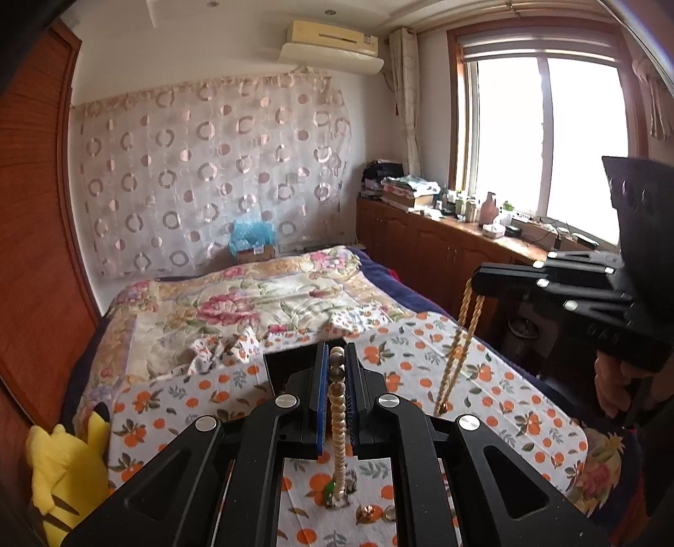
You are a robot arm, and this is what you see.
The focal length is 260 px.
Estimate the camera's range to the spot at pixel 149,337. 81.9 cm
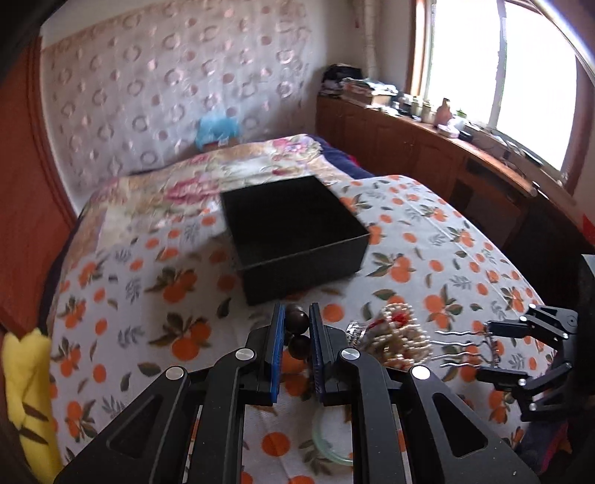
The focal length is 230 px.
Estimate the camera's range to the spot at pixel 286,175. 101.1 cm
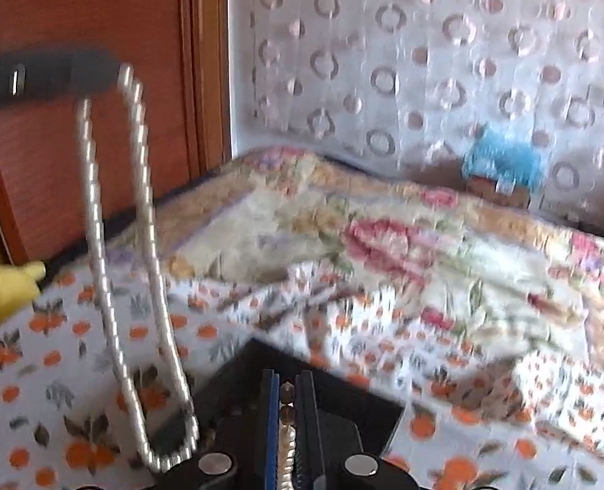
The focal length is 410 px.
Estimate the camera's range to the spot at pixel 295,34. 190.4 cm
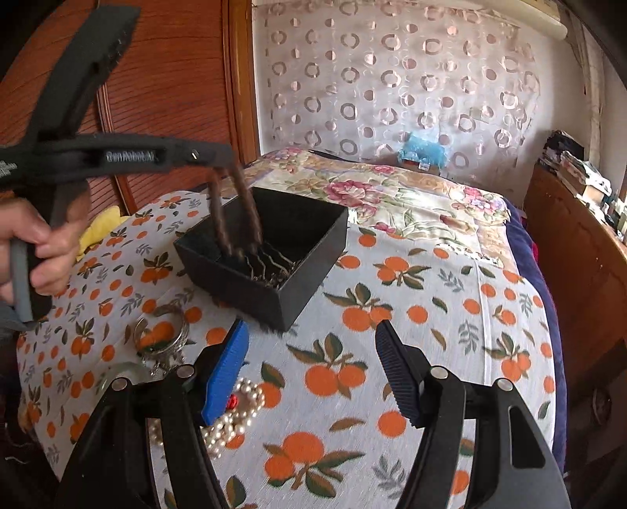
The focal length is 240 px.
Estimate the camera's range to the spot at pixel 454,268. 24.7 cm
